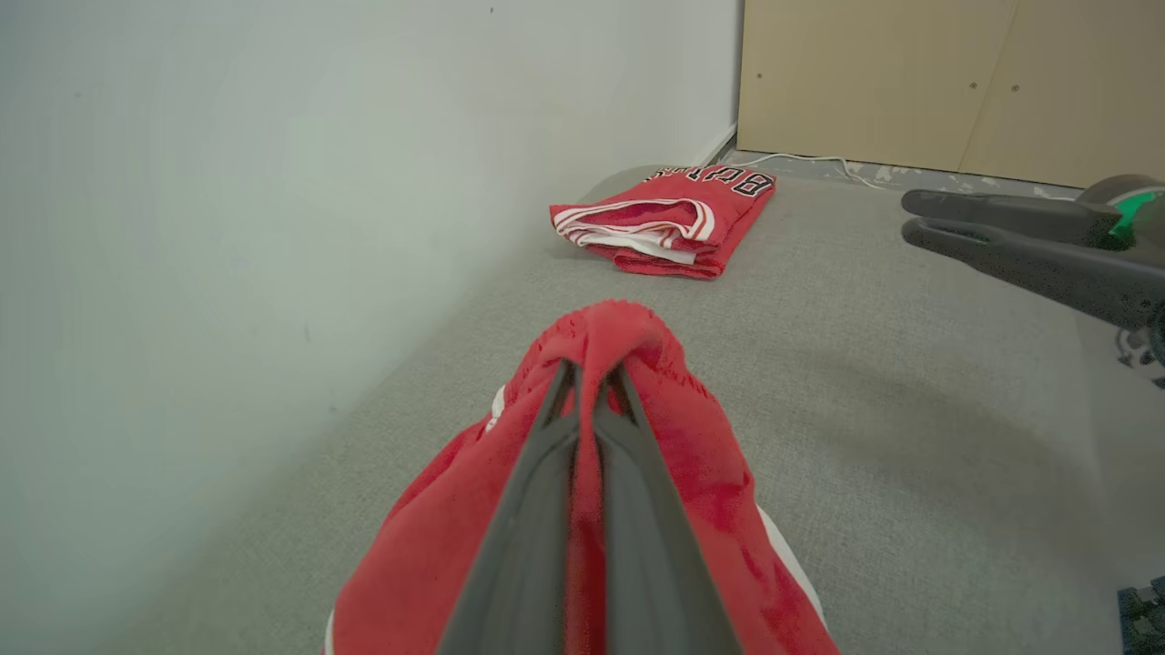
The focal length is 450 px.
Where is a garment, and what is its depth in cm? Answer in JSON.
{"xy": [665, 228], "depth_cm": 38.7}
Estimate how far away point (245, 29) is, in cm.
32.7
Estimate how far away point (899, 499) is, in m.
0.22
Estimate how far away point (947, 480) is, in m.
0.23
